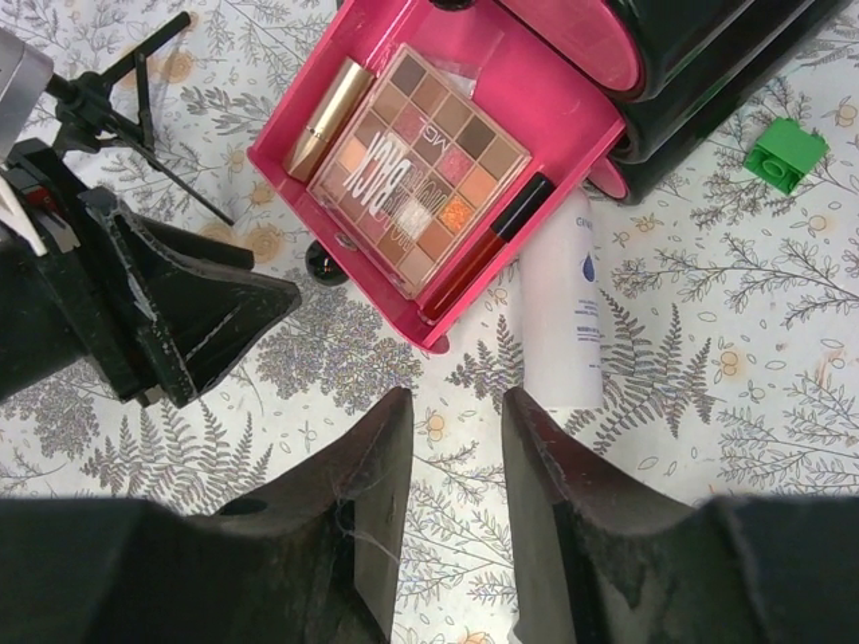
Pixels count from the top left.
> fingertips to the brown square palette at <419, 168> under 100mm? True or false?
false
> Left or right: which way must the jaws travel to line up with the white tube at <559, 262>?
right
> What is the remaining forward travel for the fingers to reach the white tube at <559, 262>? I need it in mm. A rough figure will do.
154mm
